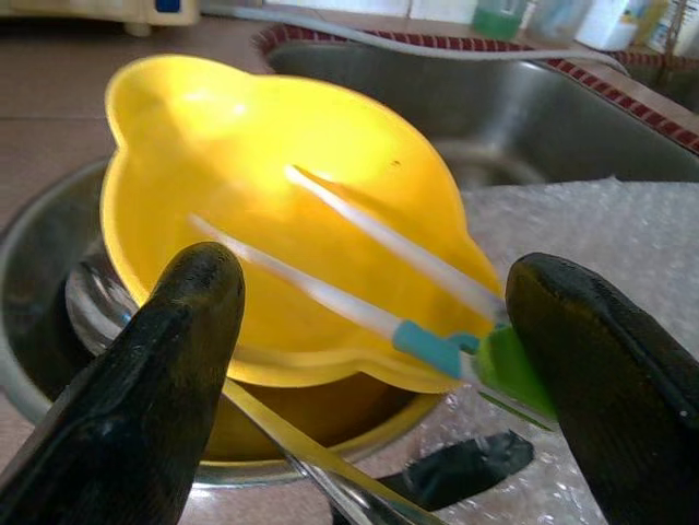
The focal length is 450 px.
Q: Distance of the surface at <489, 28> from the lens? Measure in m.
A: Depth: 0.578 m.
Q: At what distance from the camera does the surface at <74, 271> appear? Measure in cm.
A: Approximately 16.6 cm.
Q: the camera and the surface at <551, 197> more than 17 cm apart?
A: yes
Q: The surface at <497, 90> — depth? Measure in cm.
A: The camera is 58.7 cm from the surface at <497, 90>.
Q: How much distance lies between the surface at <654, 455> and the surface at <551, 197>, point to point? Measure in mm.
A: Straight line: 209 mm.
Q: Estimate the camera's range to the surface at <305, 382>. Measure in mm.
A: Roughly 106 mm.
